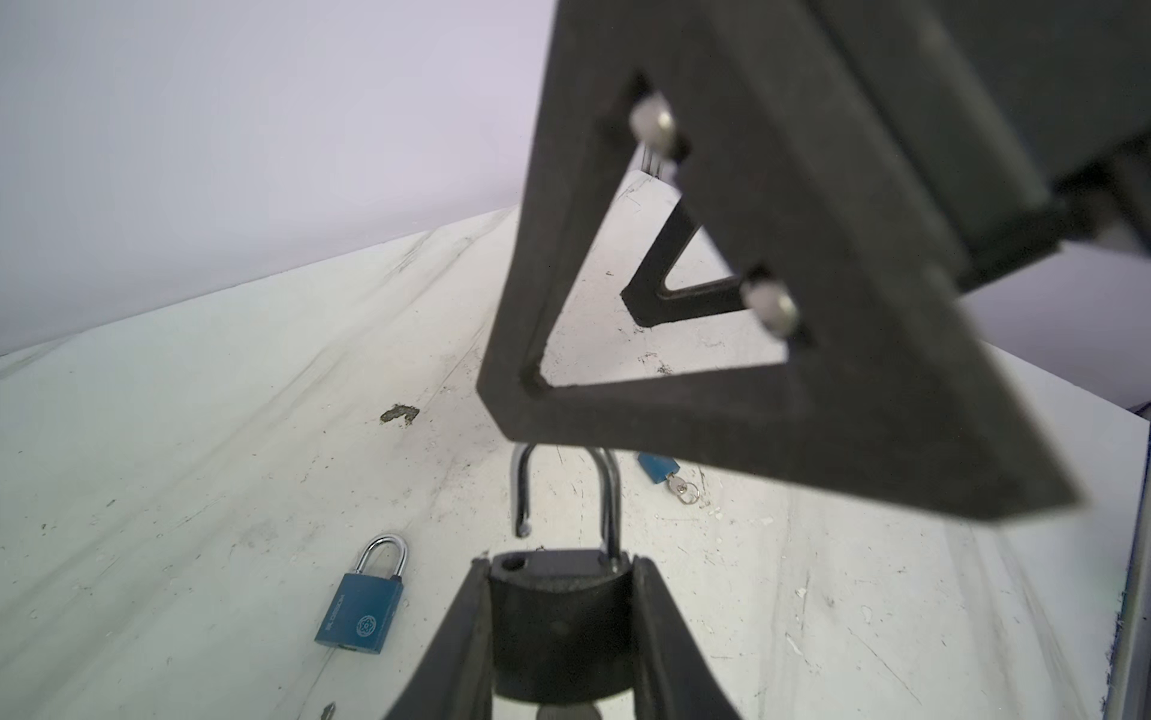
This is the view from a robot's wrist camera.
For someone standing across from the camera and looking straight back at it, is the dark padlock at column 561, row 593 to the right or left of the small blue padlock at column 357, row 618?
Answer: left
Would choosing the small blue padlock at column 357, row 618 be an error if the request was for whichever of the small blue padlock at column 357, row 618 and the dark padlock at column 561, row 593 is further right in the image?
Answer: yes
